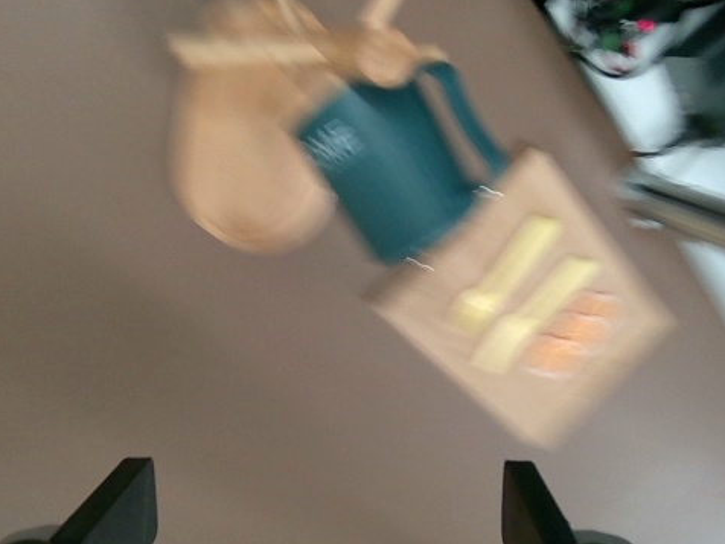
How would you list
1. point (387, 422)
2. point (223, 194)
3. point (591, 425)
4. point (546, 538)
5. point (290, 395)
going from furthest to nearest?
point (591, 425) > point (387, 422) > point (290, 395) > point (223, 194) > point (546, 538)

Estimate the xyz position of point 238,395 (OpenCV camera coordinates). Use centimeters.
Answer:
(-13.1, 13.1, 62.6)

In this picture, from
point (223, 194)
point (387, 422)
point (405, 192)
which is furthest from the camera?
point (387, 422)

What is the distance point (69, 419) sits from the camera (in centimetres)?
57.7

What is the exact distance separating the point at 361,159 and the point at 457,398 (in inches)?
18.61

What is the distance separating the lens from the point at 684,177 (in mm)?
712

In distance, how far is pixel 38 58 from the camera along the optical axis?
0.46 meters

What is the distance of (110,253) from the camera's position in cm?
53.2

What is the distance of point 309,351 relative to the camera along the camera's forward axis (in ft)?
2.08

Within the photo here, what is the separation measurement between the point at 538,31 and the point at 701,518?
0.87 m

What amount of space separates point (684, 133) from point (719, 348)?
0.35 metres

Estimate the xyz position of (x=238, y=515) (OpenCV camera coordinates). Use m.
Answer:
(-0.144, 0.283, 0.683)

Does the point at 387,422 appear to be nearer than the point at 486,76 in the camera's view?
No

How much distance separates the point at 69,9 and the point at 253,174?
191mm

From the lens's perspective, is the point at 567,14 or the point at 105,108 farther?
the point at 567,14

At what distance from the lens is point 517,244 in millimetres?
645

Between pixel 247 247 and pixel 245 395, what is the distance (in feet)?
0.56

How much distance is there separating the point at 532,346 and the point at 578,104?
281 mm

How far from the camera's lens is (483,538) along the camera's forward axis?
0.83 metres

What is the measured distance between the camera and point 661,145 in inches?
27.01

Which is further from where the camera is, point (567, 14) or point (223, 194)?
point (567, 14)

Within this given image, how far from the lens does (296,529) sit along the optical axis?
2.357ft

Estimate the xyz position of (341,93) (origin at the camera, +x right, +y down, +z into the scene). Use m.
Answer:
(-0.011, -0.093, 0.307)
